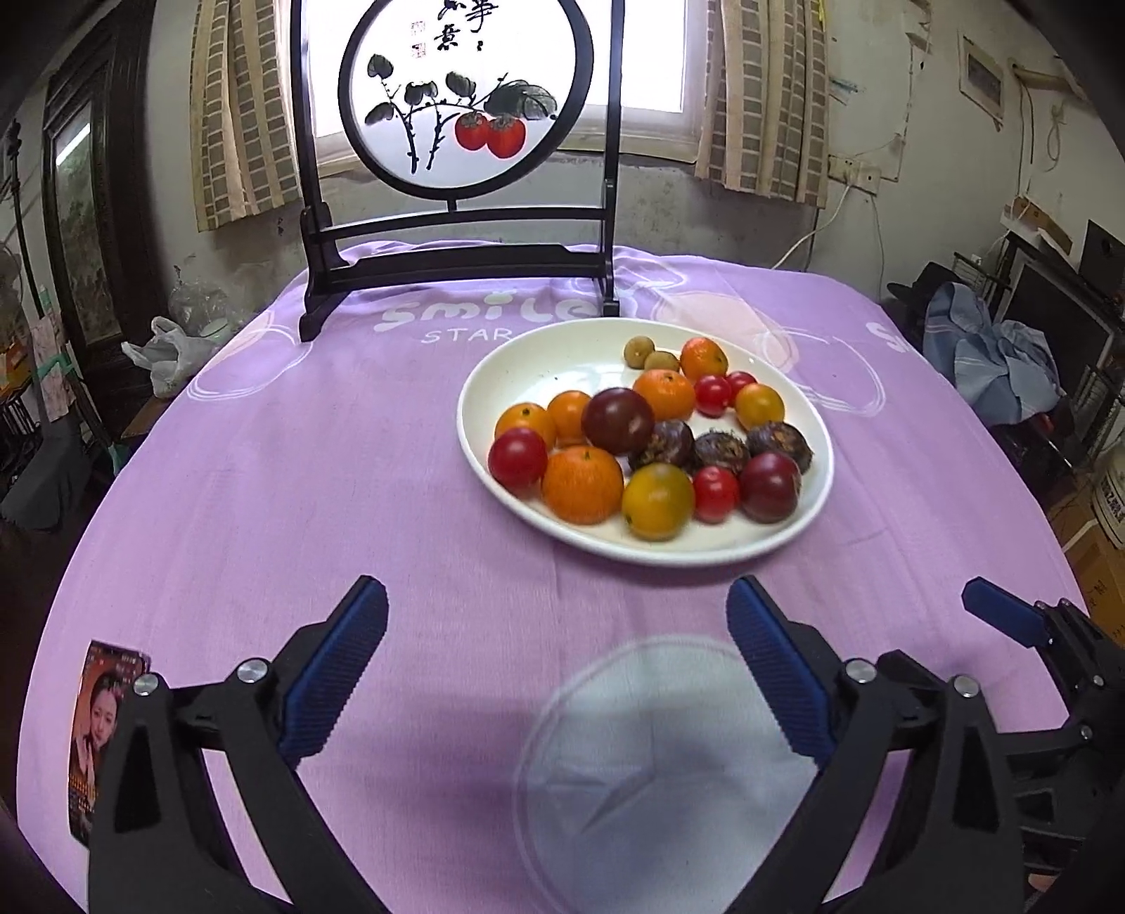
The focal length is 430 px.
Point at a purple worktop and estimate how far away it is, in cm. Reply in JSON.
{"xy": [316, 458], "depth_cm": 28.0}
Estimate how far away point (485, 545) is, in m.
0.236
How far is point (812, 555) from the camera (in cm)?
22.9
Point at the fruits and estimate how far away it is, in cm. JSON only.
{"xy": [619, 421], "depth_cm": 23.3}
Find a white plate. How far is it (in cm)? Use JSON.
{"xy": [819, 492], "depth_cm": 22.0}
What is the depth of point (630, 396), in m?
0.236
